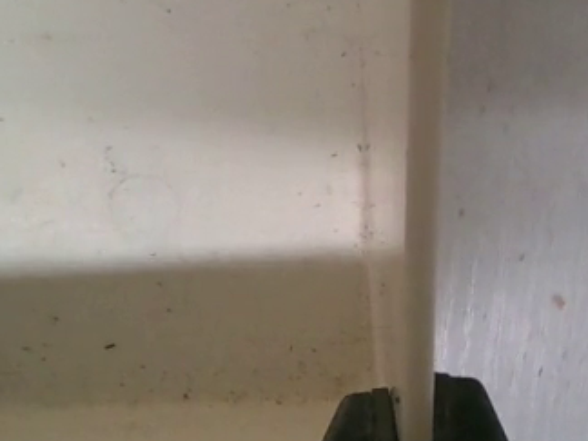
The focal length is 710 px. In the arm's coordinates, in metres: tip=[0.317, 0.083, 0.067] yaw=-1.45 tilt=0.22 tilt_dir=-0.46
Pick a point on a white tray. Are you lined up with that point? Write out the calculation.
White tray: at (142, 55)
Spot straight below the gripper: (377, 274)
Offset right in the picture ≈ -0.041 m
Offset up in the picture ≈ 0.044 m
Picture right, in the arm's axes = (cos(yaw), sin(yaw)) = (cos(-1.45), sin(-1.45)) = (0.121, -0.993)
Picture up, in the arm's axes = (-sin(yaw), cos(yaw)) = (0.993, 0.121)
Move = offset right · picture right + offset up · picture up = -0.041 · (0.121, -0.993) + 0.044 · (0.993, 0.121) = (0.039, 0.046) m
Target = tip + move = (0.317, 0.083) + (0.039, 0.046) = (0.356, 0.129) m
Distance to move = √(0.039² + 0.046²) = 0.060 m
Lined up (within 0.02 m)? 0.060 ≥ 0.02, so no
